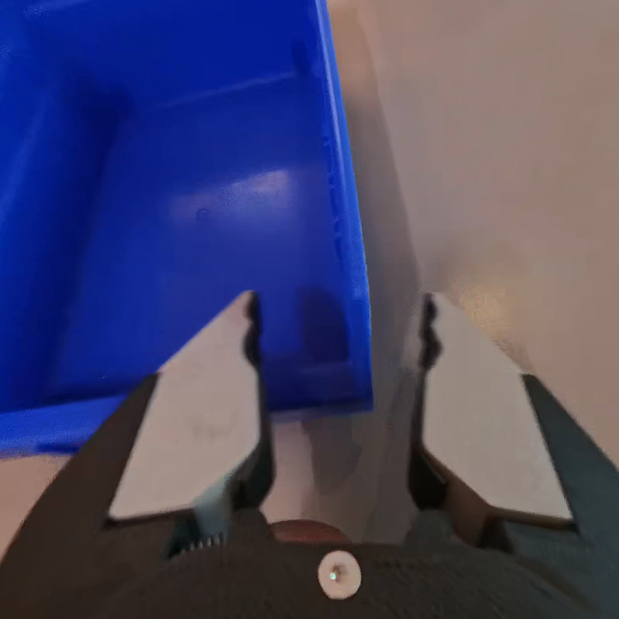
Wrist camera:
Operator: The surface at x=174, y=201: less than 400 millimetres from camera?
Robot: yes
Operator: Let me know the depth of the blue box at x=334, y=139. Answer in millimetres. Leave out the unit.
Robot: 116
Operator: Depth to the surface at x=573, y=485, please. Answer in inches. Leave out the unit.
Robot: 2.3
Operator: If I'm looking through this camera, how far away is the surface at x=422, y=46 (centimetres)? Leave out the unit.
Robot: 28.5
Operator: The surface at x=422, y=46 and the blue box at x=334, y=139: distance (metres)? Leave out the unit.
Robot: 0.244
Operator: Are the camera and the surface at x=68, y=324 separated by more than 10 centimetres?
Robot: yes
